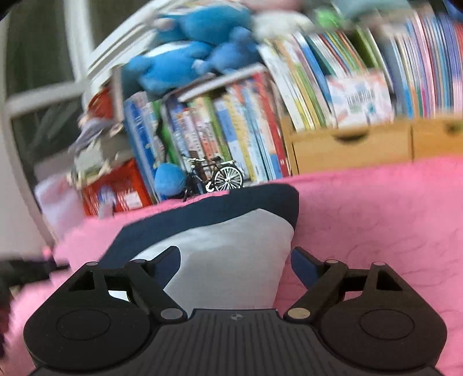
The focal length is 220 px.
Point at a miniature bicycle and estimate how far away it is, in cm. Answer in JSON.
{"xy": [225, 175], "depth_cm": 46.4}
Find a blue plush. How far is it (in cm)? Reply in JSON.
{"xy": [171, 178], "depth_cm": 45.5}
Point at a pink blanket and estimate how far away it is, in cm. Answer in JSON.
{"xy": [399, 216], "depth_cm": 21.0}
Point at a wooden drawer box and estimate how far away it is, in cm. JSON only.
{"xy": [336, 149], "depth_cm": 35.2}
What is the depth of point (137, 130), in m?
0.469
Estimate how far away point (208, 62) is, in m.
0.402
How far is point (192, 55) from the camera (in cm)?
39.5
